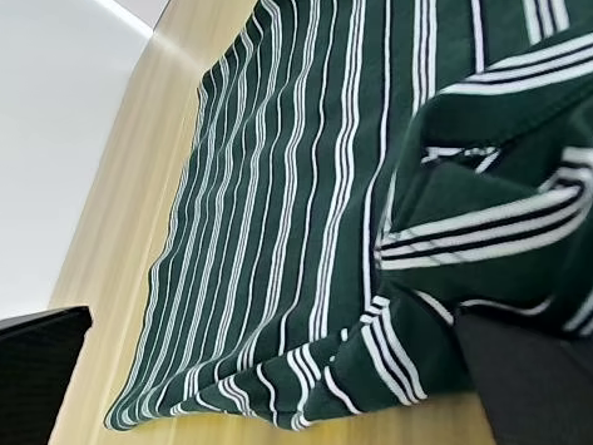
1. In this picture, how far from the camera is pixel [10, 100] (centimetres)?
64.4cm
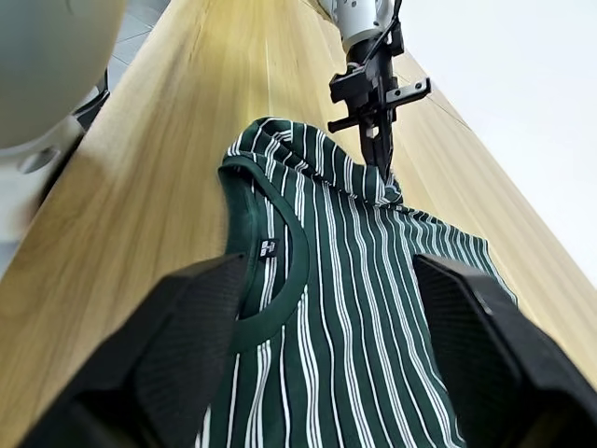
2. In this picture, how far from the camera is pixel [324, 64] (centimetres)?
54.5cm
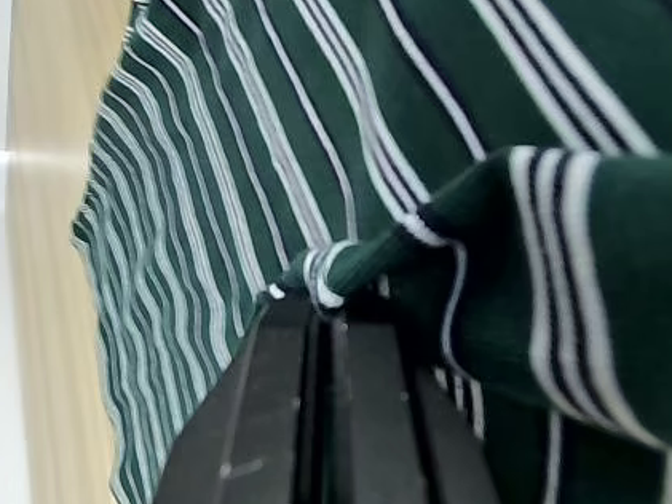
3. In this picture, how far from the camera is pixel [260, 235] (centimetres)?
13.8cm
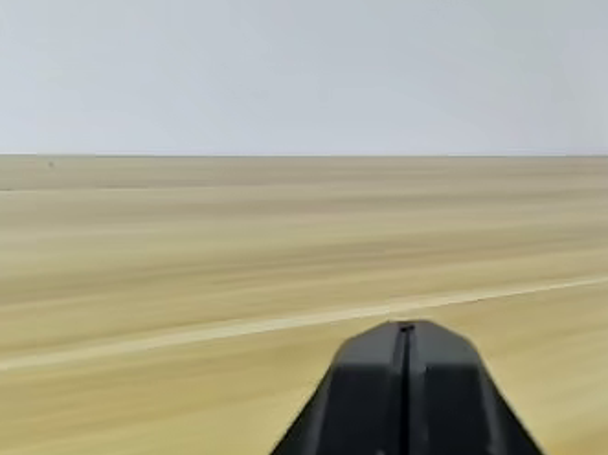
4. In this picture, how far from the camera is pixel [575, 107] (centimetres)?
76.3cm
